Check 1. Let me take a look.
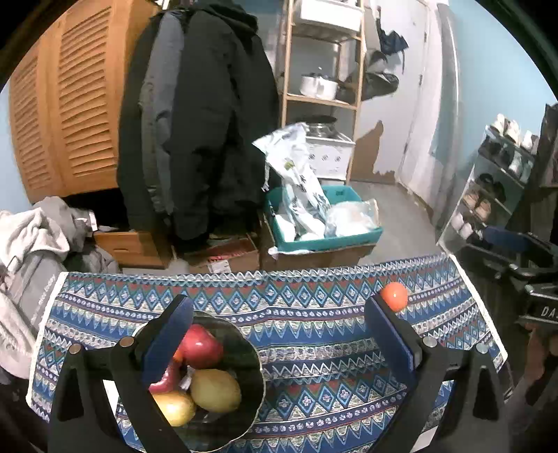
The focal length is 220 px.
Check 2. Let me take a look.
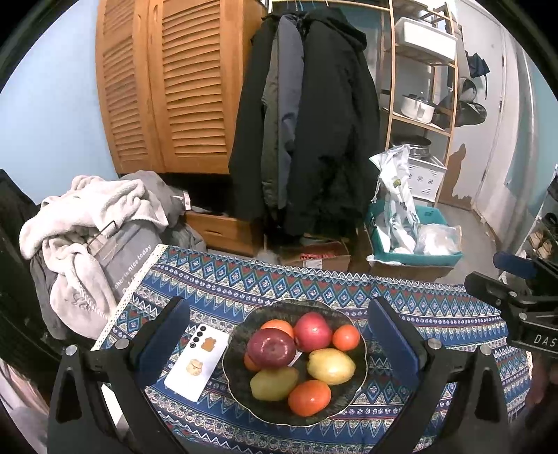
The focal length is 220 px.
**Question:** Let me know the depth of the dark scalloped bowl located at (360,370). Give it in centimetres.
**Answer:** 28.7 cm

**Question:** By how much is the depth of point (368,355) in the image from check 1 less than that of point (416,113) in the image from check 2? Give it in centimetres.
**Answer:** 28.2 cm

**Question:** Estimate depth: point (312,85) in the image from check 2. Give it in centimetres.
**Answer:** 46.0 cm

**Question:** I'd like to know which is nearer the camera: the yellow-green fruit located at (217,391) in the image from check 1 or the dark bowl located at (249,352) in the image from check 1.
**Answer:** The yellow-green fruit

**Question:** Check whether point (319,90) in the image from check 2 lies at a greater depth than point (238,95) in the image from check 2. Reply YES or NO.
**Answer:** NO

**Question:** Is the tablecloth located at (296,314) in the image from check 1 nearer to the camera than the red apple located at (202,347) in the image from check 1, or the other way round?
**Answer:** The red apple

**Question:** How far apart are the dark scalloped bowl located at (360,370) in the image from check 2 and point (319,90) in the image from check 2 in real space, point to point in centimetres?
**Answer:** 63.3 cm

